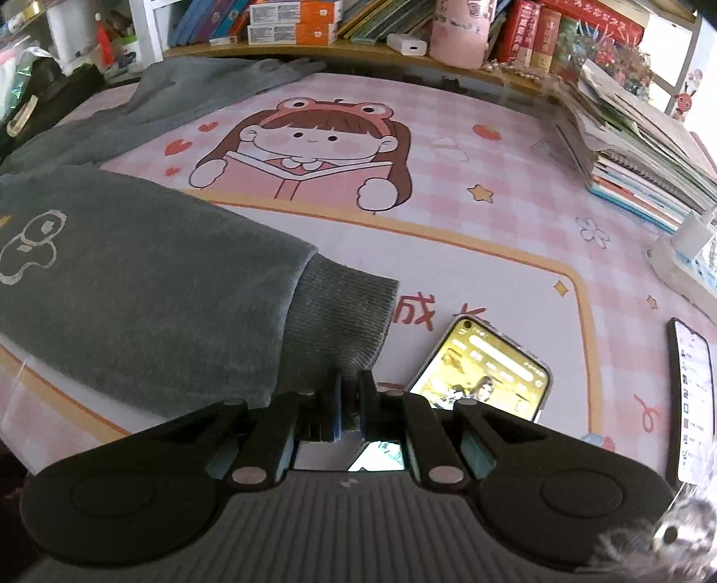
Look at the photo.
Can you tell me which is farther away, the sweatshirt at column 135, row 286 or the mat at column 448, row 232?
the mat

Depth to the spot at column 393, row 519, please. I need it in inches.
1.8 in

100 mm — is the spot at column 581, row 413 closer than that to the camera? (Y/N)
N

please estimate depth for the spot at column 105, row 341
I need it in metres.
0.159 m

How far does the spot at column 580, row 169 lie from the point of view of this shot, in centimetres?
32.0 cm

